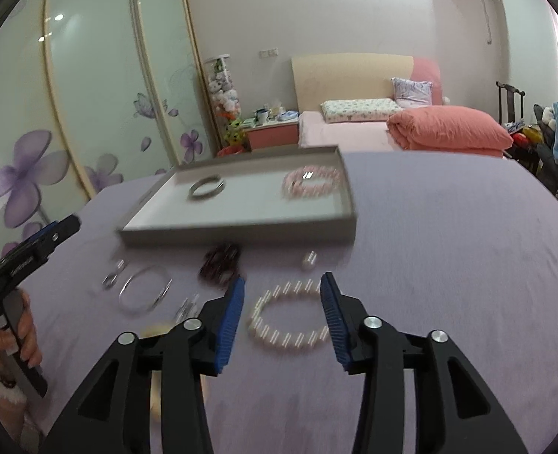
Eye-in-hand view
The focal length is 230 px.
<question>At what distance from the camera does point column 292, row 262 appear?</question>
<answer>Roughly 0.228 m</answer>
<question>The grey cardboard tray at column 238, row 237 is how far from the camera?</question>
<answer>Roughly 0.242 m</answer>
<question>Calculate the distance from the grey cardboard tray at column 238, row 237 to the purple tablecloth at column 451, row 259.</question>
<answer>Roughly 0.227 m</answer>
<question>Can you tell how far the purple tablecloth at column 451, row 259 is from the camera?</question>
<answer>Roughly 0.186 m</answer>
